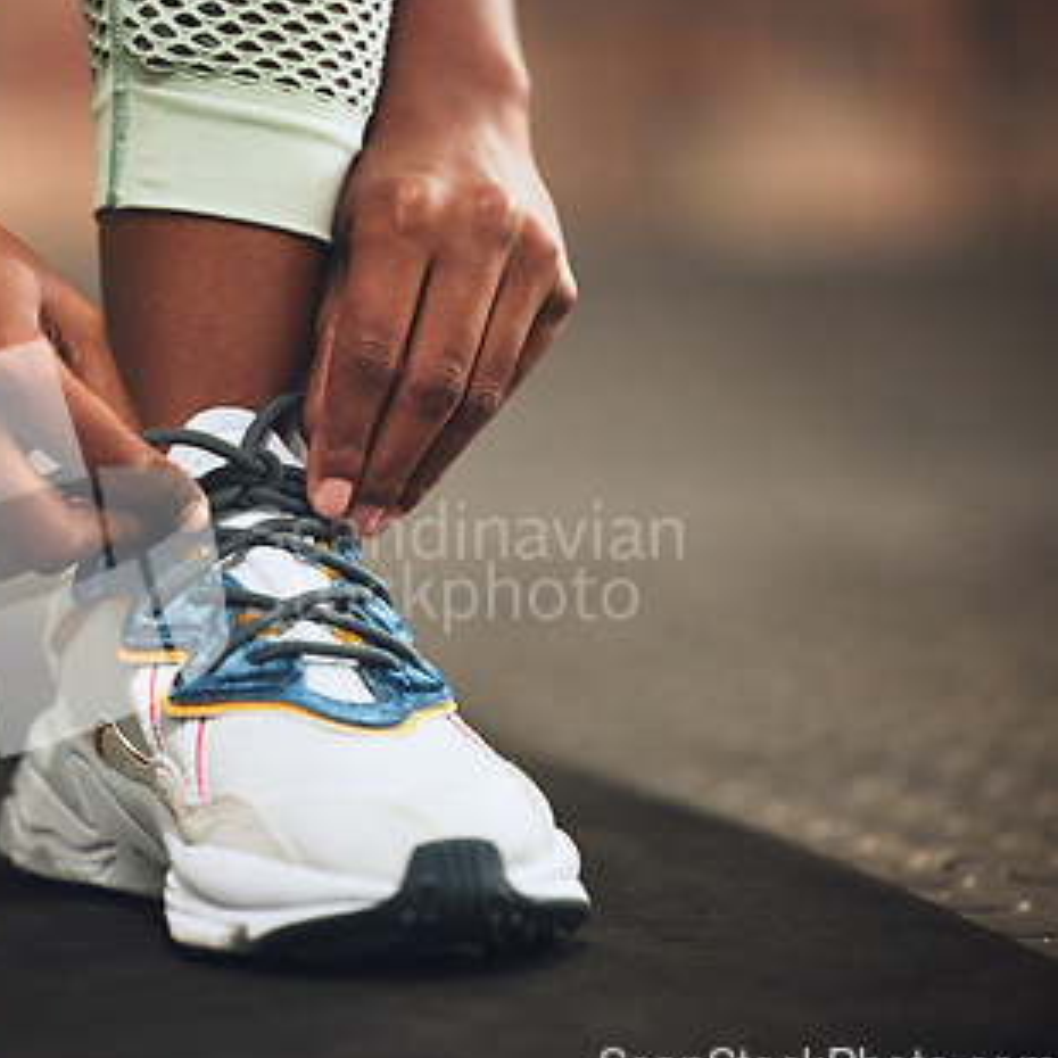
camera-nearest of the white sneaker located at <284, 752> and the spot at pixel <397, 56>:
white sneaker located at <284, 752>
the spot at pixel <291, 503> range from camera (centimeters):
63.8
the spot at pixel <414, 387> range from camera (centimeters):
61.5
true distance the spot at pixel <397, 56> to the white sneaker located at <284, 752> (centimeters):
23.1
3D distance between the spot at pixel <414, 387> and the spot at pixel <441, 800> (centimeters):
11.6
